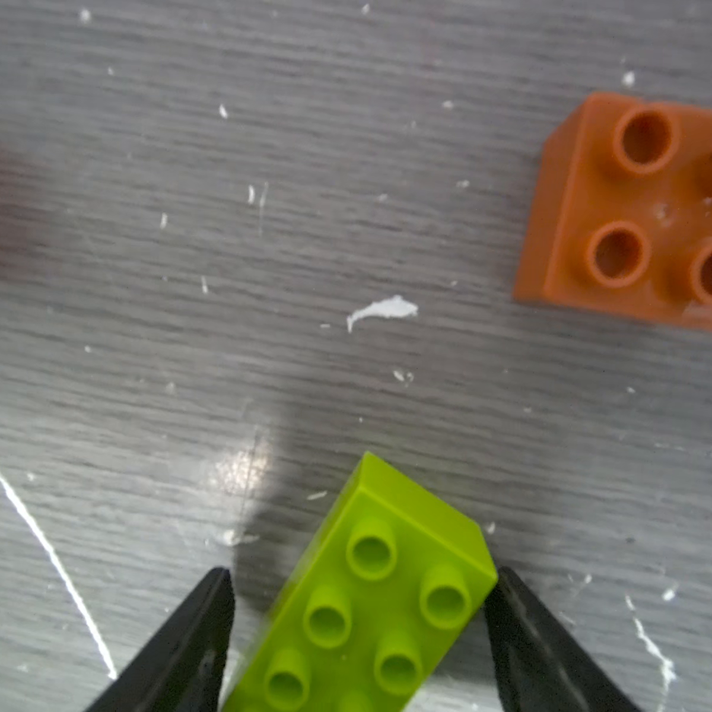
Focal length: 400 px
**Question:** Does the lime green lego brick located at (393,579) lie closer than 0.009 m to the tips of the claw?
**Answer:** no

